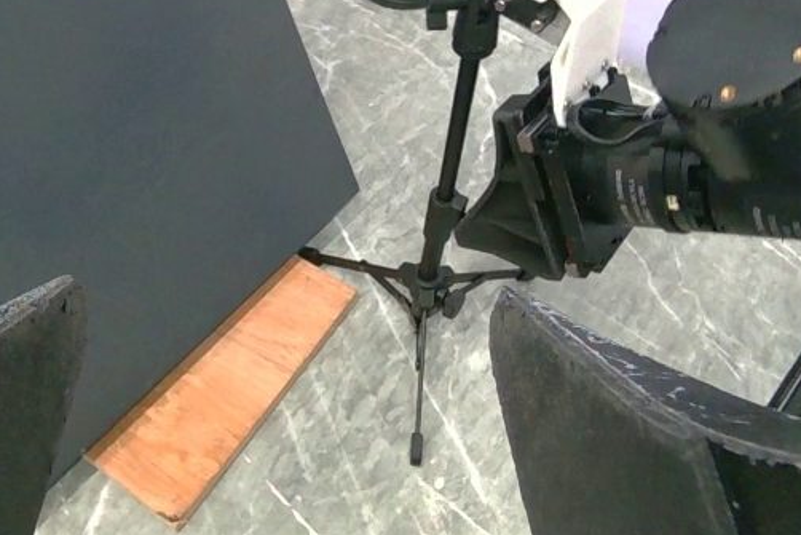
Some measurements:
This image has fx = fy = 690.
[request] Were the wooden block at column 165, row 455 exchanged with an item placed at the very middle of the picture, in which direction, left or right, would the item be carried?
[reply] left
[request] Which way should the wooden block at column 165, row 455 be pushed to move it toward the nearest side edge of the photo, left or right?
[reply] left
